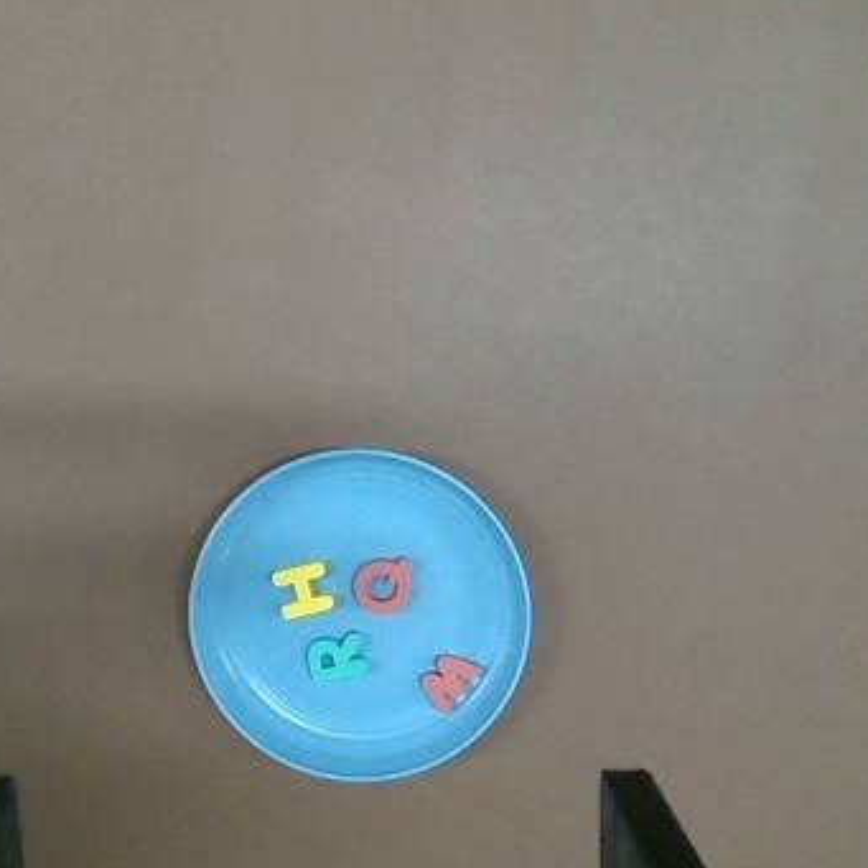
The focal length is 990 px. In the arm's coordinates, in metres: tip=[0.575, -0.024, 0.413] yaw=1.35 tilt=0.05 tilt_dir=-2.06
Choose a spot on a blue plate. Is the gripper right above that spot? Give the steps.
Blue plate: pixel (357, 586)
Spot straight below the gripper: (388, 461)
Gap right in the picture ≈ -0.020 m
Gap up in the picture ≈ -0.077 m
Picture right, in the arm's axes = (cos(yaw), sin(yaw)) = (cos(1.35), sin(1.35)) = (0.219, 0.976)
Picture up, in the arm's axes = (-sin(yaw), cos(yaw)) = (-0.976, 0.219)
Move = gap right · picture right + gap up · picture up = -0.020 · (0.219, 0.976) + (-0.077) · (-0.976, 0.219) = (0.071, -0.036) m
Goal = tip + move = (0.575, -0.024) + (0.071, -0.036) = (0.646, -0.060) m
Length of the move = √(0.071² + (-0.036)²) = 0.080 m
Lined up (within 0.02 m)? 0.080 ≥ 0.02, so no
